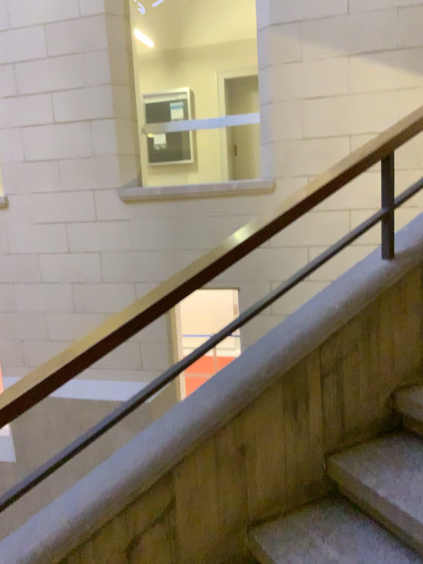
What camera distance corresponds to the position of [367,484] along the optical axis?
145 cm

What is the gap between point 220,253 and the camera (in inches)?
57.5

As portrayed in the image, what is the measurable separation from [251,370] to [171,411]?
0.30 metres

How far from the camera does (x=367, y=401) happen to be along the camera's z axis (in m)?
1.71

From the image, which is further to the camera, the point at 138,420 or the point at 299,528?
the point at 138,420

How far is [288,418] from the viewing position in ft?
5.09

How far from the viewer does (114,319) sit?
4.40 feet

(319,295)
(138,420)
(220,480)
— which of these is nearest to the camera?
(220,480)

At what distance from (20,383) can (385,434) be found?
129 cm

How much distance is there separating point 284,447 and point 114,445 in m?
0.56

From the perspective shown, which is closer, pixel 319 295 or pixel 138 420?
pixel 138 420

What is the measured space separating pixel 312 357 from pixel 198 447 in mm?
475

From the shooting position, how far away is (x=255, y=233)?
1480 mm

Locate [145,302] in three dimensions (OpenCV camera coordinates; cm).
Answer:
(-19, 8, 138)

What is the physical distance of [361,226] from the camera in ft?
5.72

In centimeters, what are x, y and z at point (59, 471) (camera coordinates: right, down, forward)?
(-48, 62, 150)

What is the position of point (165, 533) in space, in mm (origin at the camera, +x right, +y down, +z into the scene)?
(-134, 760, 1395)

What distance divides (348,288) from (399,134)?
1.92 feet

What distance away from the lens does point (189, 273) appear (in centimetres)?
142

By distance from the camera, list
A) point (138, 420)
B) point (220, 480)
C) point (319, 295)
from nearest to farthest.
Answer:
point (220, 480), point (138, 420), point (319, 295)

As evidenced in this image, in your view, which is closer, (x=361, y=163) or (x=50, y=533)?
(x=50, y=533)

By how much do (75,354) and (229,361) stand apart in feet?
2.04

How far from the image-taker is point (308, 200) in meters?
1.57
